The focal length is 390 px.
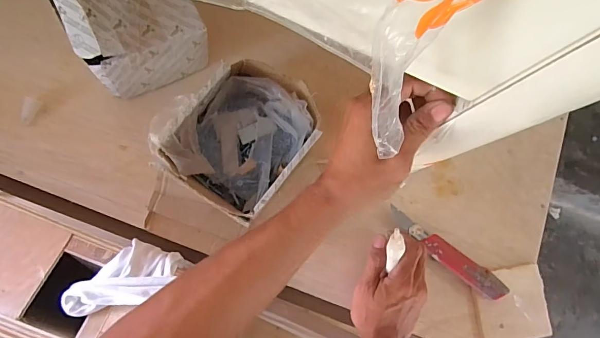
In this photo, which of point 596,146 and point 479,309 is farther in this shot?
point 596,146

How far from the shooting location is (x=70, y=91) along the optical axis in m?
0.47

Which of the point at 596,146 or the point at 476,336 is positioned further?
the point at 596,146

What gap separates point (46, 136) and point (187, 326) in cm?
31.4

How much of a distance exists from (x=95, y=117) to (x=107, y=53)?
0.12 meters

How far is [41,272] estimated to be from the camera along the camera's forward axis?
1.263 ft

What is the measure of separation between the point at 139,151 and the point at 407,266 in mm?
341

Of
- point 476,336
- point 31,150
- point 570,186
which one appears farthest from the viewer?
point 570,186

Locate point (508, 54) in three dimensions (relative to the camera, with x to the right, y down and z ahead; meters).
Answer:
(0.124, -0.068, 0.232)

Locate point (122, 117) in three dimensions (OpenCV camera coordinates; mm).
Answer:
(-215, -62, 474)

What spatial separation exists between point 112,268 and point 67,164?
0.463 ft

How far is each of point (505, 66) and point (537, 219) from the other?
1.296 feet

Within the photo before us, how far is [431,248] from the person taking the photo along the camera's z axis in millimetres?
493

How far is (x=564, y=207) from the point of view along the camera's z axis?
1512 mm

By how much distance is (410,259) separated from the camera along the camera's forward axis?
1.458 feet

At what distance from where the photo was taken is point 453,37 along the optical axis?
231 mm

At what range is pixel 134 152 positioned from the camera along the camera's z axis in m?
0.47

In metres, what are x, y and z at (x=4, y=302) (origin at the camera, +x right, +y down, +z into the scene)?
(-0.278, 0.125, 0.367)

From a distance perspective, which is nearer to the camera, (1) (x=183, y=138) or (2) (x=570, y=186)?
(1) (x=183, y=138)

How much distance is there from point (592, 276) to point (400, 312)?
149.5cm

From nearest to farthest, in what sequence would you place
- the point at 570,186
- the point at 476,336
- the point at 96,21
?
the point at 96,21
the point at 476,336
the point at 570,186

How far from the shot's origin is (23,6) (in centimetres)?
46.3

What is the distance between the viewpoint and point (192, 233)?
0.46 m
